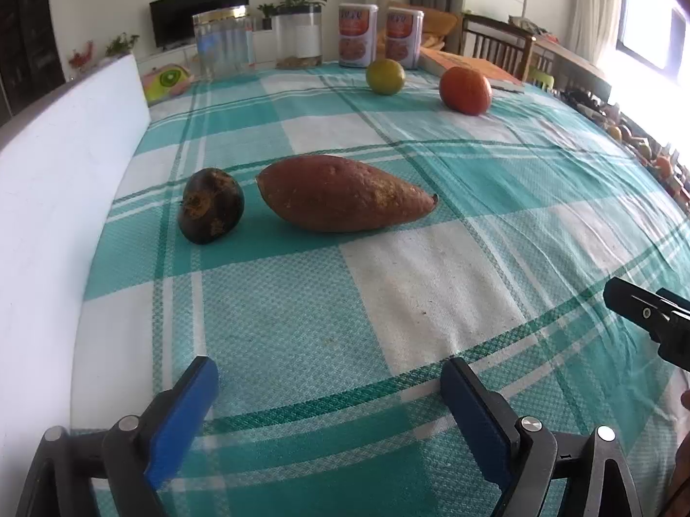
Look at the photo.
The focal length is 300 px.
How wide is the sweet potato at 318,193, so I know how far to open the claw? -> 3.7 centimetres
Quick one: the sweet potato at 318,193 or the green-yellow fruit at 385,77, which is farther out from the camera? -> the green-yellow fruit
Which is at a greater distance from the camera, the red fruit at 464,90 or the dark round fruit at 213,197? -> the red fruit
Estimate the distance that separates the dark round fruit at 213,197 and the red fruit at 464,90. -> 30.6 centimetres
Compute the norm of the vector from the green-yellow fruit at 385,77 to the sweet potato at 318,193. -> 26.3 centimetres
